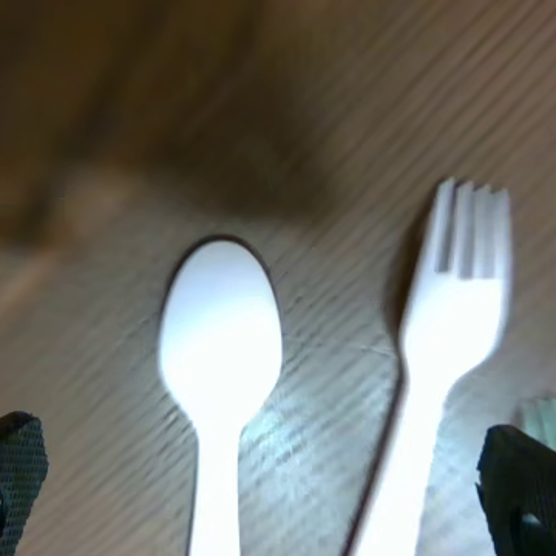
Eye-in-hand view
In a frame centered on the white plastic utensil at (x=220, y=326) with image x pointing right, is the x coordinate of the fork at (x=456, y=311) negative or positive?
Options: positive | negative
positive
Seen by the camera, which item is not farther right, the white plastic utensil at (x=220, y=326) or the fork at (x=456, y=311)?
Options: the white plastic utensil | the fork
the white plastic utensil
